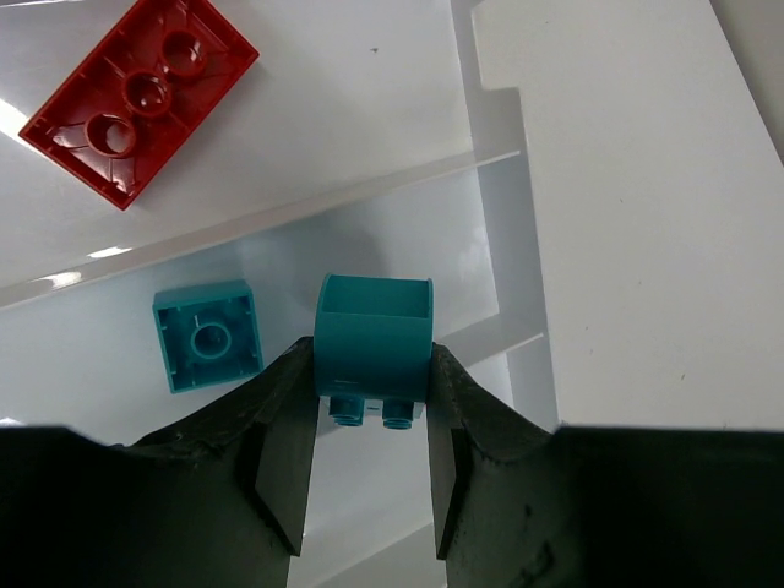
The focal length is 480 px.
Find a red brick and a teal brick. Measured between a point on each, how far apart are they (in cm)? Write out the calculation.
Red brick: at (139, 98), depth ~ 13.9 cm
Teal brick: at (374, 333), depth ~ 13.6 cm
Difference in the image plane ~ 9.7 cm
Depth difference = 13.9 - 13.6 = 0.3 cm
Distance = sqrt(difference in the image plane**2 + depth difference**2) = sqrt(9.7**2 + 0.3**2) = 9.7 cm
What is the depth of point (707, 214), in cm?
29.0
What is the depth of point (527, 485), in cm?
4.5
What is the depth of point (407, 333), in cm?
13.6
